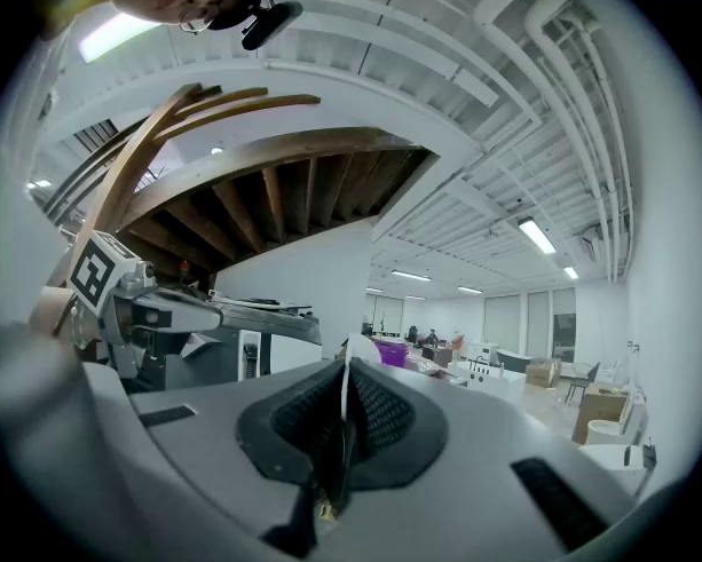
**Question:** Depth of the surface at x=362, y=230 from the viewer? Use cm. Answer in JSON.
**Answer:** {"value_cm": 220.4}

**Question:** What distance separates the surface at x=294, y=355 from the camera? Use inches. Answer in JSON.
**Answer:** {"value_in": 25.4}

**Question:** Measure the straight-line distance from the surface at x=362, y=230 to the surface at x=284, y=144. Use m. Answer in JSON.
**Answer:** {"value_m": 1.561}

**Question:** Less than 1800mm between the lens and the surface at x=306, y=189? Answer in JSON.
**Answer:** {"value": true}

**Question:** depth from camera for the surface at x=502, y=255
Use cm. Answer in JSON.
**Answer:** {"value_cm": 263.8}

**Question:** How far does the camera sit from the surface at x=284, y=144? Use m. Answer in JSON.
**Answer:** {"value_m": 0.725}

